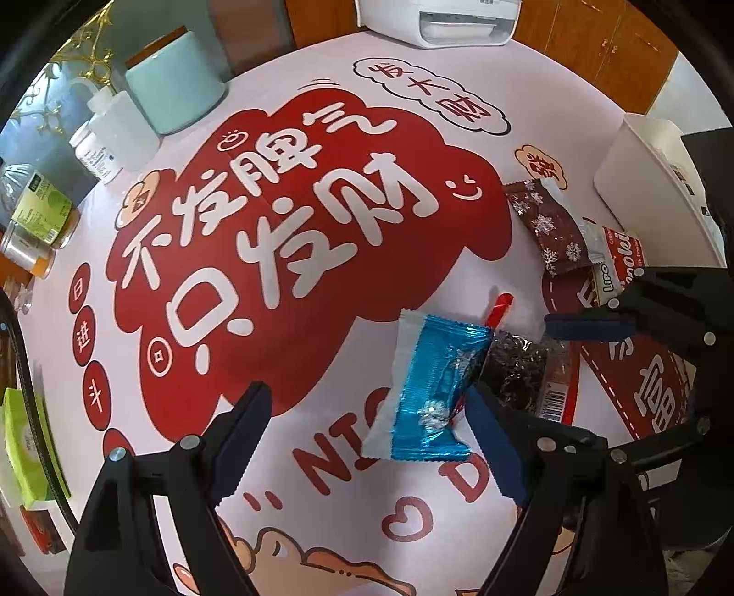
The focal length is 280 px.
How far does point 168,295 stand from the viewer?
172 mm

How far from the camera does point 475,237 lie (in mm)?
170

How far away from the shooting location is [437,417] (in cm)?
13.0

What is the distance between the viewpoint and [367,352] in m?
0.15

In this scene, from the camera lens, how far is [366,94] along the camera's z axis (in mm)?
229

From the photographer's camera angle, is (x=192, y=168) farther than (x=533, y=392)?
Yes

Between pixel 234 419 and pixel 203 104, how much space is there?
1.180ft

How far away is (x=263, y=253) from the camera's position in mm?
175

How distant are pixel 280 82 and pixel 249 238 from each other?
0.806ft

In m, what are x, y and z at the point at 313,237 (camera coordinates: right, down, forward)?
(-0.033, -0.047, 0.176)

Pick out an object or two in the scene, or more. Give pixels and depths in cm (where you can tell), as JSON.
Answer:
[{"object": "white bin", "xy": [652, 184]}, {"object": "blue foil snack pack", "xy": [431, 390], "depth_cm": 13.5}, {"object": "green tissue box", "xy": [22, 445]}, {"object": "teal canister", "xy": [174, 96]}]

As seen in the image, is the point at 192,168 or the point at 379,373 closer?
the point at 379,373

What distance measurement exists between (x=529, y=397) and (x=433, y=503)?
78 millimetres

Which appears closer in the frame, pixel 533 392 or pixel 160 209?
pixel 533 392

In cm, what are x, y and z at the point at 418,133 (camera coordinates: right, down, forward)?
(4.6, -15.2, 20.4)

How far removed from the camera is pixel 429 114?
213mm

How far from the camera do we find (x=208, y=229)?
186mm

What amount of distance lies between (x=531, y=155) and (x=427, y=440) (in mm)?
247
